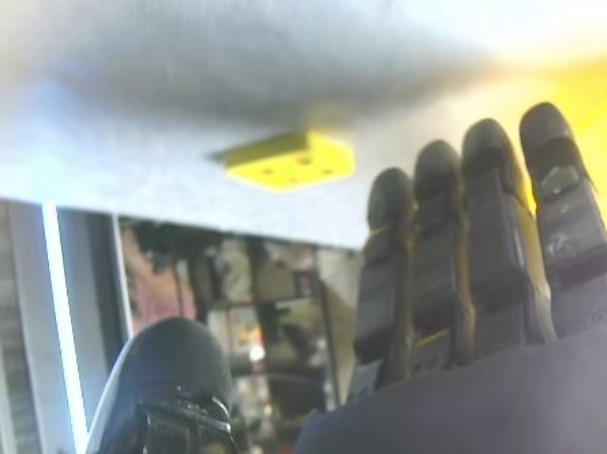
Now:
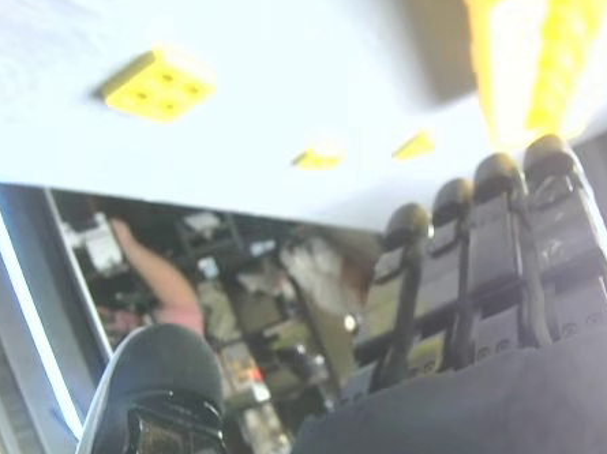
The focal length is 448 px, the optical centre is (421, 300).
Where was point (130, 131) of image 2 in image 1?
[235, 187]
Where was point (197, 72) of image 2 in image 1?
[336, 156]
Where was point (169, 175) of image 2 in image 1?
[256, 217]
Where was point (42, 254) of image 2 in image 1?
[85, 235]
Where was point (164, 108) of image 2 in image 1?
[286, 182]
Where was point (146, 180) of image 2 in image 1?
[230, 219]
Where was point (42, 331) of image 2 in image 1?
[68, 325]
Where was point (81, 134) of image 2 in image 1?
[181, 185]
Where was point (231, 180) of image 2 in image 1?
[314, 223]
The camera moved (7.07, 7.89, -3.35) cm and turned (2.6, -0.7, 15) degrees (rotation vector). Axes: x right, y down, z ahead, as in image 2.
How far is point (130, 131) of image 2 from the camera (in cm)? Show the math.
Match in image 1: (235, 187)
Lens distortion: small
With the camera's turn undone = (235, 187) rotated by (-2.6, 0.7, -15) degrees = (223, 259)
Parallax in y = 259 - 131 = 128 px
Pixels from centre = 259 - 300 = -41 px
Depth = (focal length × move down - pixels from centre × move ahead) / parallax = (448 × 7.89 - (-41) × (-3.35)) / 128 = (3534.72 - 137.35) / 128 = 3397.37 / 128 = 26.5 cm
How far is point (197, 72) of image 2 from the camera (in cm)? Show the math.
Match in image 1: (336, 156)
Lens distortion: small
With the camera's turn undone = (336, 156) rotated by (-2.6, 0.7, -15) degrees = (311, 204)
Parallax in y = 204 - 72 = 132 px
Pixels from centre = 204 - 300 = -96 px
Depth = (focal length × move down - pixels from centre × move ahead) / parallax = (448 × 7.89 - (-96) × (-3.35)) / 132 = (3534.72 - 321.6) / 132 = 3213.12 / 132 = 24.3 cm
